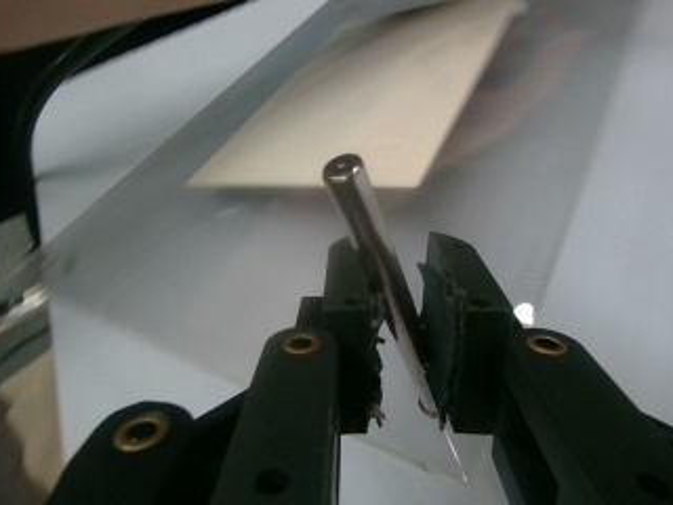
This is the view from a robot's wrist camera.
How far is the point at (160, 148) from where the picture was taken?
32.0 cm
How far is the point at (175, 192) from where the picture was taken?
27.9 cm
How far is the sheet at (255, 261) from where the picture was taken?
22.2 cm
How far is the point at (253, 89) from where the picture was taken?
34.2 cm
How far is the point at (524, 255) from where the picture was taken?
18.4 cm
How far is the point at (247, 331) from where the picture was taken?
19.7 cm
